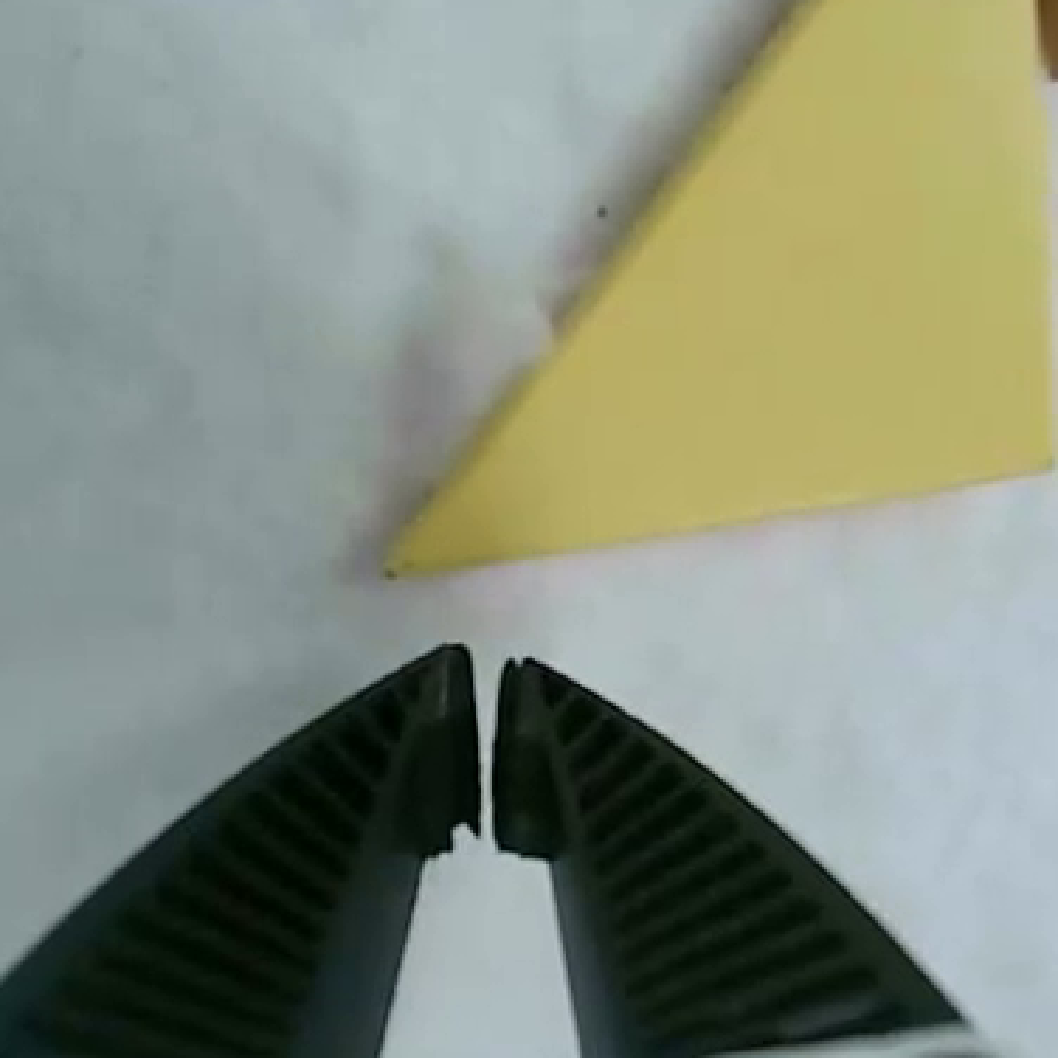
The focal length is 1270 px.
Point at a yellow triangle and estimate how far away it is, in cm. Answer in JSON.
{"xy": [811, 330], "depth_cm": 14.1}
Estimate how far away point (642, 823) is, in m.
0.104
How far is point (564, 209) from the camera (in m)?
0.140
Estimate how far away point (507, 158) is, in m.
0.139
